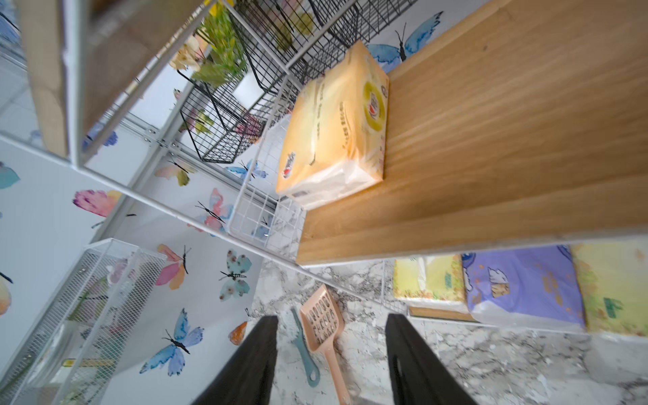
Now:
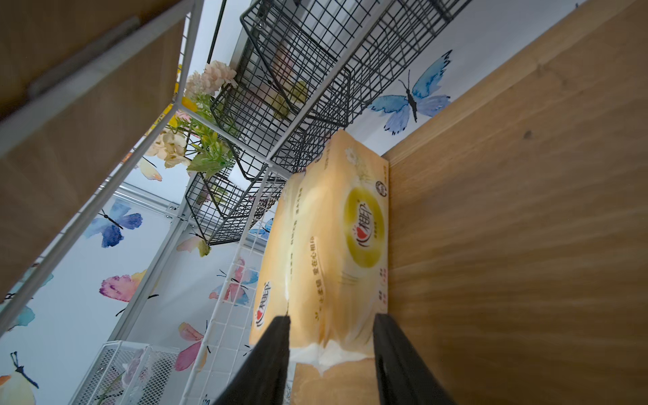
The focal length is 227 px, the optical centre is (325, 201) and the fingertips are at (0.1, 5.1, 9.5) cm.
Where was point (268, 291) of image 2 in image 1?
[293, 157]
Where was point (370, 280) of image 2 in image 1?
[376, 138]
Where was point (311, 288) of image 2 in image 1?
[338, 133]
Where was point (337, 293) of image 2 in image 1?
[358, 134]
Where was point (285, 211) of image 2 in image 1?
[307, 103]
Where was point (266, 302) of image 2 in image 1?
[292, 162]
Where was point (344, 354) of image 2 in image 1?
[359, 171]
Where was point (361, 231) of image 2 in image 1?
[372, 108]
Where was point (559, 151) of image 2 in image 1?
[499, 54]
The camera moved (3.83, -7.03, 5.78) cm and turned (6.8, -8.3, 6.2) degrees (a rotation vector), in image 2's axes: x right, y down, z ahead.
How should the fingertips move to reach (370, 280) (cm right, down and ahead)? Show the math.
Match in image 1: (376, 138)
Lens distortion: small, but non-square pixels can throw off triangulation
Depth ≈ 12.2 cm
Right of the camera ≈ 2.4 cm
Down from the camera ≈ 4.0 cm
Offset = (right, down, depth) - fingertips = (2.4, 4.0, 12.2) - (0.1, 5.1, 9.5) = (2.3, -1.1, 2.7) cm
Is that point where the fingertips would close? no
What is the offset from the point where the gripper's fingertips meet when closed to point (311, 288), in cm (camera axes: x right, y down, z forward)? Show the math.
Match in image 1: (338, 133)
Lens distortion: small, but non-square pixels can throw off triangulation
Depth ≈ 11.6 cm
Right of the camera ≈ -0.7 cm
Down from the camera ≈ 4.2 cm
Offset = (right, down, depth) - fingertips = (-0.7, 4.2, 11.6) - (0.1, 5.1, 9.5) = (-0.8, -0.9, 2.1) cm
Is that point where the fingertips would close? no
